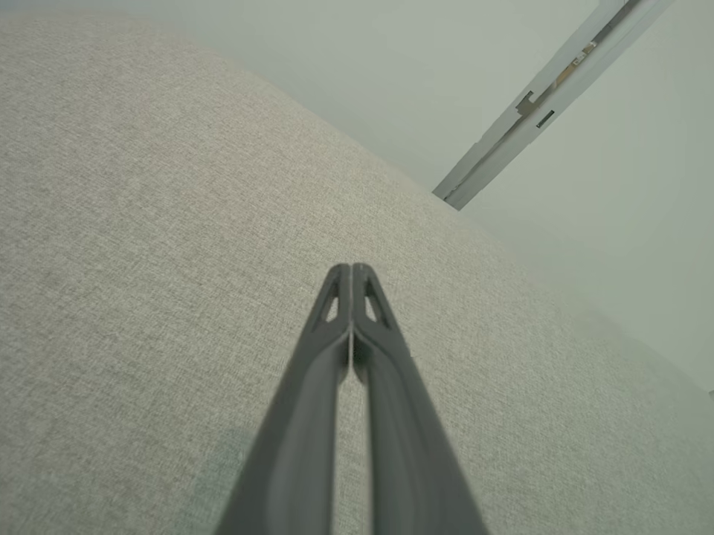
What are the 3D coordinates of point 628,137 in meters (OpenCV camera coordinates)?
(0.478, -0.229, 0.625)

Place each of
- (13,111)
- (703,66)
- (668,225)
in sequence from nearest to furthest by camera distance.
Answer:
(13,111), (703,66), (668,225)

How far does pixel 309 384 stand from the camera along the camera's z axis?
6.7 centimetres

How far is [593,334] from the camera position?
0.42 meters

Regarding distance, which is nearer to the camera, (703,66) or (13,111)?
(13,111)

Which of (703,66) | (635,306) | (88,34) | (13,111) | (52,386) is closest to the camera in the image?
(52,386)

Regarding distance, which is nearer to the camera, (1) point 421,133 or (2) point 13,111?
(2) point 13,111

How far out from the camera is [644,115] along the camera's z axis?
0.60 meters

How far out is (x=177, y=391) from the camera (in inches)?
5.98

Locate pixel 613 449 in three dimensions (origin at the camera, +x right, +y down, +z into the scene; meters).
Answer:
(0.206, 0.146, 0.293)

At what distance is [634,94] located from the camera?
582 millimetres

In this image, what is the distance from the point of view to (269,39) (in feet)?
1.96

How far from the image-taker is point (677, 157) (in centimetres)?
63.2

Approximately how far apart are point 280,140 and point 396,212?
4.95 inches

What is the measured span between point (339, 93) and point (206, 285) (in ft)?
1.85

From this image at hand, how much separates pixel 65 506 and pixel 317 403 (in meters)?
0.12

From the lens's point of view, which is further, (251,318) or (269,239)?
(269,239)

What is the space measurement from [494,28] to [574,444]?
0.58 m

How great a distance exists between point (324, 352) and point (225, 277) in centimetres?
13.9

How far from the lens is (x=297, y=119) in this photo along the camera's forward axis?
36.3cm

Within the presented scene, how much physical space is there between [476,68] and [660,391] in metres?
0.53

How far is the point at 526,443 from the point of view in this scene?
0.25 meters

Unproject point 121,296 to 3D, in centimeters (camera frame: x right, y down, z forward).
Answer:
(-10.8, 1.3, 16.0)
